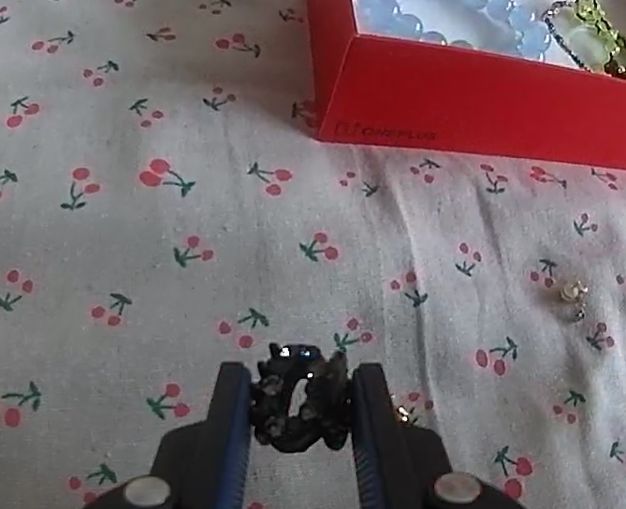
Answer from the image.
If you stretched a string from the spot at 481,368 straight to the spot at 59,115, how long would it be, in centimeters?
They're about 17.3 cm apart.
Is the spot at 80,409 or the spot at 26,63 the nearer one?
I'd say the spot at 80,409.
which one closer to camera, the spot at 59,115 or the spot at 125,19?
The spot at 59,115.
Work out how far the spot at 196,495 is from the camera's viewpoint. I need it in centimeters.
I'd estimate 7.3 cm.
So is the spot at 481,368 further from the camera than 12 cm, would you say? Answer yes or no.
Yes.
